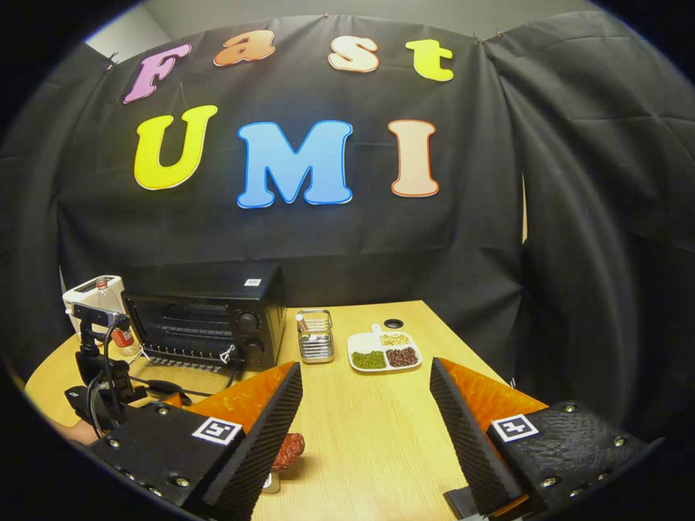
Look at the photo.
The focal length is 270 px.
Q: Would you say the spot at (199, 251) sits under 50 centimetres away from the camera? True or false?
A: False.
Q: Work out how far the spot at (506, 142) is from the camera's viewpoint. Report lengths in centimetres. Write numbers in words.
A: Seventy-three centimetres.
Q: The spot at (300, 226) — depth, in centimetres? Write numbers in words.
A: Seventy-eight centimetres.
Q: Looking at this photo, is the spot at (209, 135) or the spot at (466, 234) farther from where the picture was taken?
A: The spot at (466, 234).
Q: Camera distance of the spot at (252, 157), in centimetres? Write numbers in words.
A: Seventy-one centimetres.
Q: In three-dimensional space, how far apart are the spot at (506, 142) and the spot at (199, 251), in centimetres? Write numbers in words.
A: One hundred fifteen centimetres.
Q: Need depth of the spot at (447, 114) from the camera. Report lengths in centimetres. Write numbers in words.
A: Seventy-four centimetres.
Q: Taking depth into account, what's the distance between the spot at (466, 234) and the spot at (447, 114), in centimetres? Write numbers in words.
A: Fifty centimetres.
